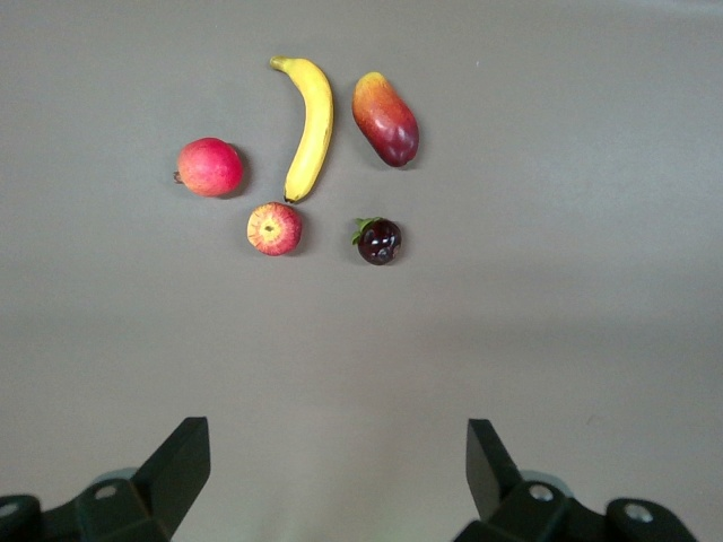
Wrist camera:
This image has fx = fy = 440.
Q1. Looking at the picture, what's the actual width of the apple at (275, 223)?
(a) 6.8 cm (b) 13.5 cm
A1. (a)

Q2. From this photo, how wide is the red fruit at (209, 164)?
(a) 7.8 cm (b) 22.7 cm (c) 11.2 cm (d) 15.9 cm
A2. (a)

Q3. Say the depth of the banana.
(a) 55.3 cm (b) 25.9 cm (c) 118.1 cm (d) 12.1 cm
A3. (a)

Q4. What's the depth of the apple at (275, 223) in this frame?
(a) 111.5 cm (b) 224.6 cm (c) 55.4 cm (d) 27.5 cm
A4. (c)

